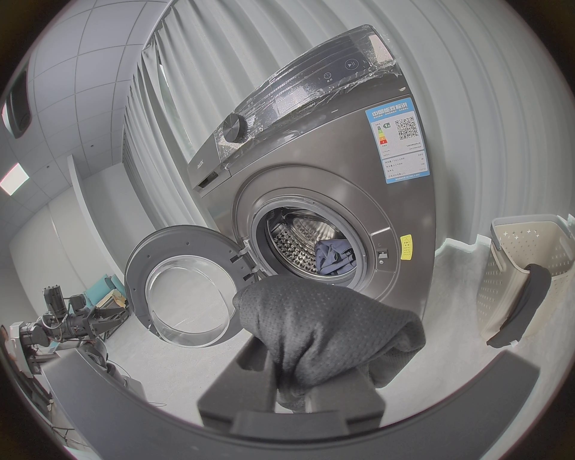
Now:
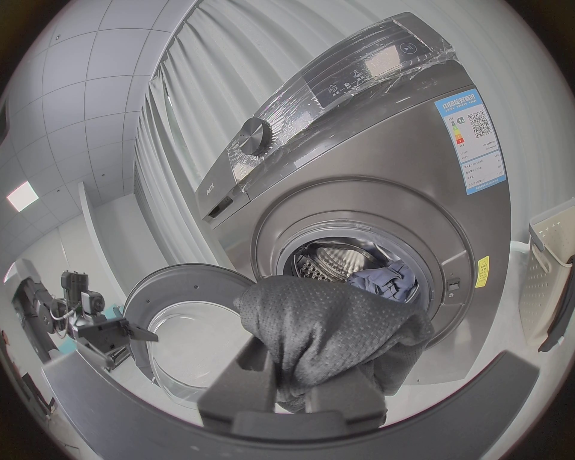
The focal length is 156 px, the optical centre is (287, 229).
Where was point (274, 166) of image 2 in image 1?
[248, 151]
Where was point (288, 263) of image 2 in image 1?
[261, 226]
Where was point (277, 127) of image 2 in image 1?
[250, 122]
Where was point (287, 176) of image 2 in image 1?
[257, 160]
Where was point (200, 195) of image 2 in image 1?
[191, 167]
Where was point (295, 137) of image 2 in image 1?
[262, 132]
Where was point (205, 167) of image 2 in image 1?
[196, 138]
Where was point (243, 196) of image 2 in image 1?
[225, 172]
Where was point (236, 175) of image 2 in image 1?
[220, 156]
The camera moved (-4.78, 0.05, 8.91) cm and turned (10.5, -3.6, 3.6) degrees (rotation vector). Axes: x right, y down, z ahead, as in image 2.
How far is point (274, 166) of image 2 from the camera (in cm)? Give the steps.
Match in image 1: (248, 151)
Lens distortion: too large to triangulate
Depth: about 23.0 cm
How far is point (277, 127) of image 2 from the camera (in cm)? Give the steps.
Match in image 1: (250, 122)
Lens distortion: too large to triangulate
Depth: about 19.7 cm
